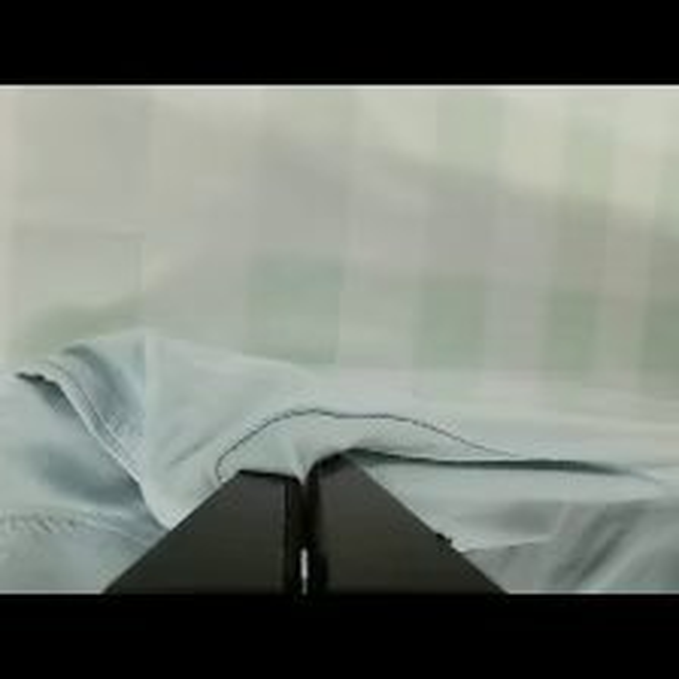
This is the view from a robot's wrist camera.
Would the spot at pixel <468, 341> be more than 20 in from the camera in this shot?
no
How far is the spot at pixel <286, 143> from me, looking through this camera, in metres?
approx. 0.261 m
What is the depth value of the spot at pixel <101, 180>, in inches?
approx. 9.0 in
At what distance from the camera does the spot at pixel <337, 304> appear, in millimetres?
approx. 278 mm
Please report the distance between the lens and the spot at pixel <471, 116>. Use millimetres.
approx. 307 mm
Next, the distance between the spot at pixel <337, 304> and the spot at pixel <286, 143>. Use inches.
approx. 2.4 in
